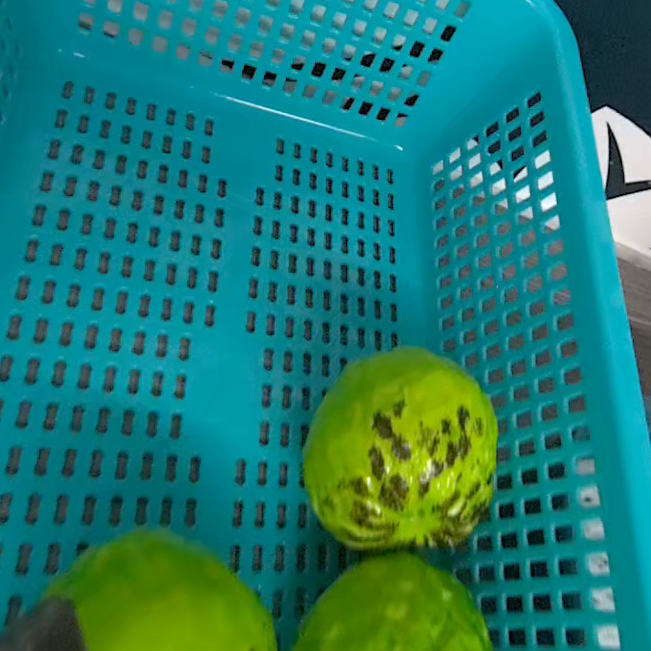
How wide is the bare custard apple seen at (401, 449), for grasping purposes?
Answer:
7.1 centimetres
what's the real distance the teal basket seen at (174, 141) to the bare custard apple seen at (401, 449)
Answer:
17.5 centimetres
